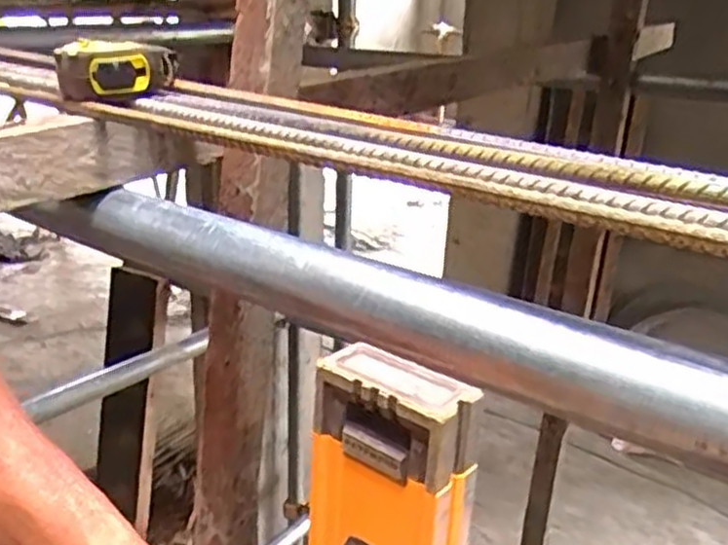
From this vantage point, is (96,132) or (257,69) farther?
(257,69)

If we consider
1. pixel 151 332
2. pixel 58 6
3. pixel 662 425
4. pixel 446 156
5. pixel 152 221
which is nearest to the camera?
pixel 662 425

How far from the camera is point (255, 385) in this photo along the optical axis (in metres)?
0.624

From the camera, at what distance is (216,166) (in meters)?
0.584

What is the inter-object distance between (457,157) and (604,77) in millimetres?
992

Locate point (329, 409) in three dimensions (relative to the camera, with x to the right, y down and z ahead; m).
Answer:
(-0.013, 0.052, 0.284)

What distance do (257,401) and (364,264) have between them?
274mm

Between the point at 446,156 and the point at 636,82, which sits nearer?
the point at 446,156

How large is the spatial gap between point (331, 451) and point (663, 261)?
37.4 cm

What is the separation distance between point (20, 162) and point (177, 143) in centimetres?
12.4

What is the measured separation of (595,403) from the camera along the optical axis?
32.2 centimetres

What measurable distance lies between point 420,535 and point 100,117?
346mm

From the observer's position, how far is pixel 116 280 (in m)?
2.044

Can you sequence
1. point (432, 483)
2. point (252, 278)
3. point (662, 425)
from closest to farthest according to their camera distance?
point (432, 483) → point (662, 425) → point (252, 278)

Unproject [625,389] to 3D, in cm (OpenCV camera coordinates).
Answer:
(10.8, 4.9, 31.6)

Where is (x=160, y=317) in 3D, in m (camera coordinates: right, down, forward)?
(-0.564, 0.126, 2.035)

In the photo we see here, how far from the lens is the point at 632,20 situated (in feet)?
3.689

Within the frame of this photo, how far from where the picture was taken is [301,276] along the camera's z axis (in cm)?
41.2

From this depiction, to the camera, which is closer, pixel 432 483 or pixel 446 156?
pixel 432 483

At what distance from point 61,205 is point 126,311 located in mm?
1581

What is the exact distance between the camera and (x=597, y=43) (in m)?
1.235

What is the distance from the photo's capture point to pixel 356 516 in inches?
11.42

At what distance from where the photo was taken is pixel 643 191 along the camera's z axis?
299 mm
